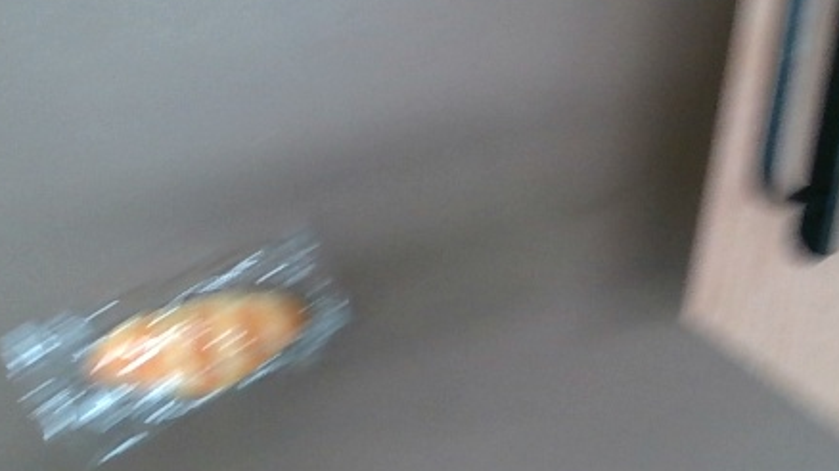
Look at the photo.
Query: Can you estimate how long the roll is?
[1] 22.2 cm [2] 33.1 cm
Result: 1
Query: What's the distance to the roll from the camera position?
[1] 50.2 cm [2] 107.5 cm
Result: 1
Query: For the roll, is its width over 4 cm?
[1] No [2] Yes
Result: 2
